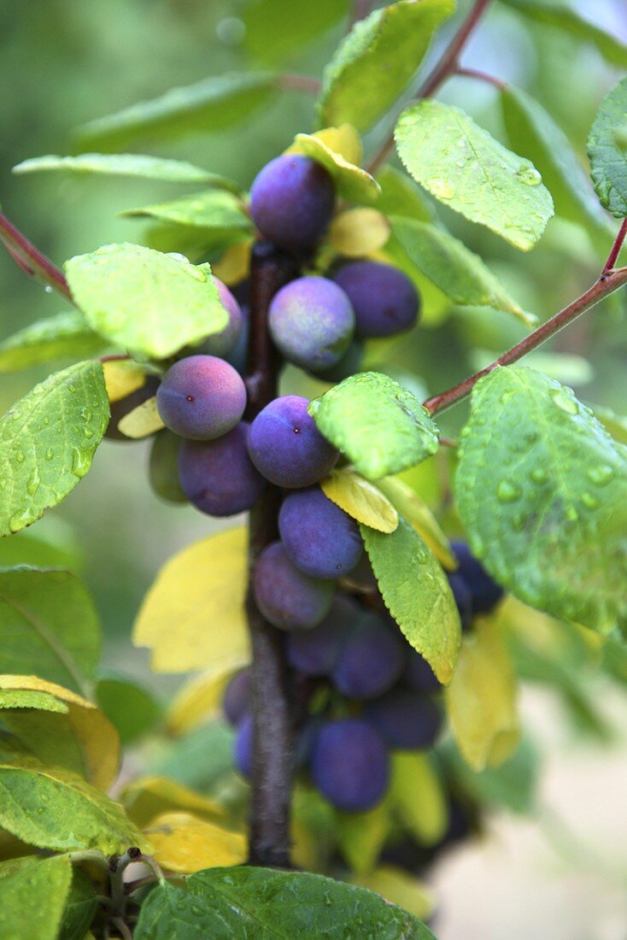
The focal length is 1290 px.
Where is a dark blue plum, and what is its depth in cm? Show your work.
Pixel: (292, 201)
Edges: (291, 153), (294, 252)
Span in pixels = √((294 − 291)² + (252 − 153)²) = 99 px
Real span ≈ 2.9 cm
Depth = focal length × real span ÷ span in pixels = 1290 × 2.9 ÷ 99 = 37.8 cm
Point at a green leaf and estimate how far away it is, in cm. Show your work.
Pixel: (126, 168)
Edges: (17, 165), (239, 187)
Span in pixels = √((239 − 17)² + (187 − 165)²) = 223 px
Real span ≈ 6.8 cm
Depth = focal length × real span ÷ span in pixels = 1290 × 6.8 ÷ 223 = 39.3 cm
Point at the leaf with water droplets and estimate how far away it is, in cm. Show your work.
Pixel: (415, 595)
Edges: (365, 525), (449, 679)
Span in pixels = √((449 − 365)² + (679 − 525)²) = 175 px
Real span ≈ 4.6 cm
Depth = focal length × real span ÷ span in pixels = 1290 × 4.6 ÷ 175 = 33.9 cm
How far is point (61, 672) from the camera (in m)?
0.396
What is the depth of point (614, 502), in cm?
30.6
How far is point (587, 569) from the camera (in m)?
0.303
